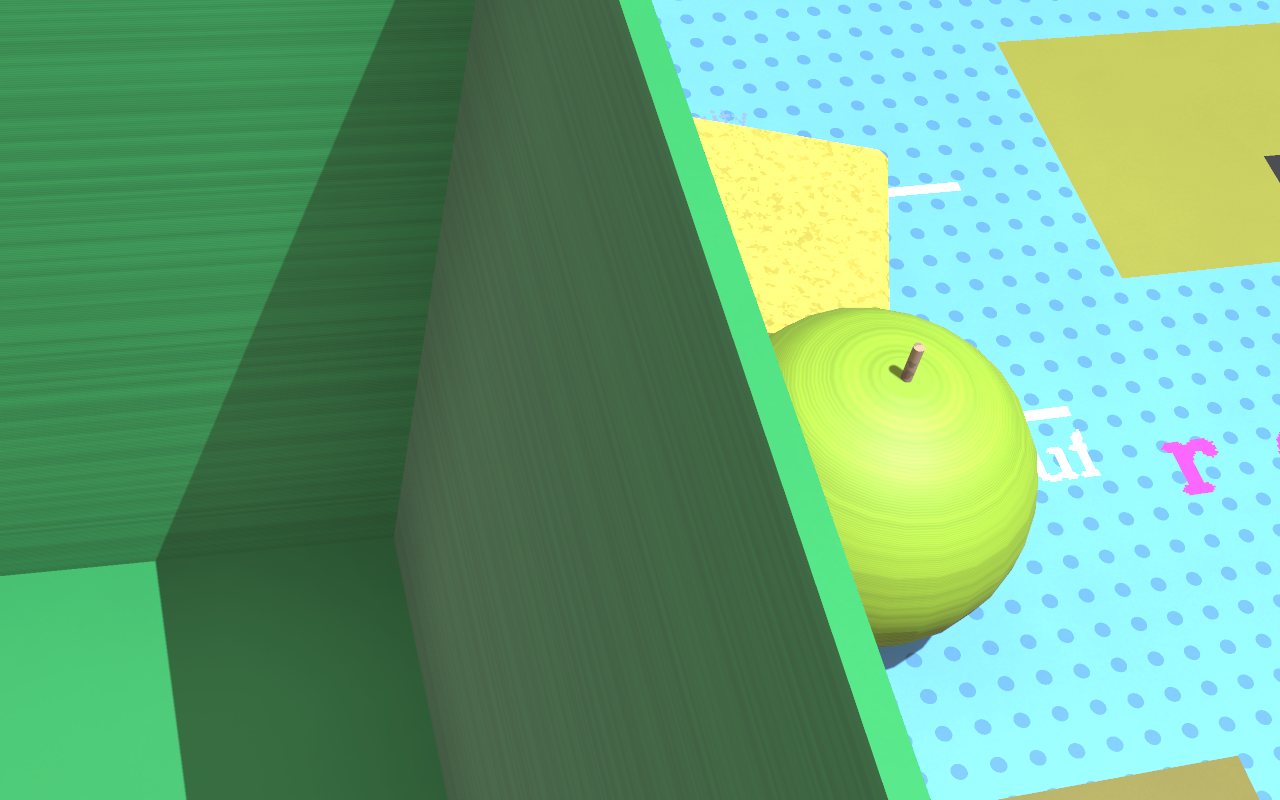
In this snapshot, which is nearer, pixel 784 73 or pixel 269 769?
pixel 269 769

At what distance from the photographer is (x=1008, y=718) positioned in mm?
499

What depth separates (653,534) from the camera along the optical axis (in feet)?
0.977

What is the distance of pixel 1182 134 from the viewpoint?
0.635 metres

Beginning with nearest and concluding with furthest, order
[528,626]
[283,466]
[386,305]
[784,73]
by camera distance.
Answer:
[528,626]
[386,305]
[283,466]
[784,73]

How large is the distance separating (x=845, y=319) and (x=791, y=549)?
0.237 meters

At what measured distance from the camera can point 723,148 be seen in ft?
1.792

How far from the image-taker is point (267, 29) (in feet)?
1.213

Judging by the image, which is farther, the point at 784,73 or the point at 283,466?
the point at 784,73

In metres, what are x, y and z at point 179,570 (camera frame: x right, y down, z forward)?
(-0.100, 0.037, 0.482)

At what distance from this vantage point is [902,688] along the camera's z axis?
49.9cm

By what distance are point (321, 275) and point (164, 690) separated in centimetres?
10.2

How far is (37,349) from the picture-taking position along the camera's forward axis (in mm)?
419

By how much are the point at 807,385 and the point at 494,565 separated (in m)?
0.096

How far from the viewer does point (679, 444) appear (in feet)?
0.930

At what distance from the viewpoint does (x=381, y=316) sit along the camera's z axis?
435 mm

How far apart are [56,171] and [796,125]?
27.0 centimetres

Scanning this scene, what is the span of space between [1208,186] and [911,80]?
8.8 centimetres

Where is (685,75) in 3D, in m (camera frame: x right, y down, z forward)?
(0.013, -0.090, 0.614)

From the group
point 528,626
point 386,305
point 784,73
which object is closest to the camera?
point 528,626

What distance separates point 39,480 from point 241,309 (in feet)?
0.207

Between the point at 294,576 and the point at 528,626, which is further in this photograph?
the point at 294,576

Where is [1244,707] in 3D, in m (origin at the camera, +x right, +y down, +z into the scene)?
(0.140, 0.071, 0.513)
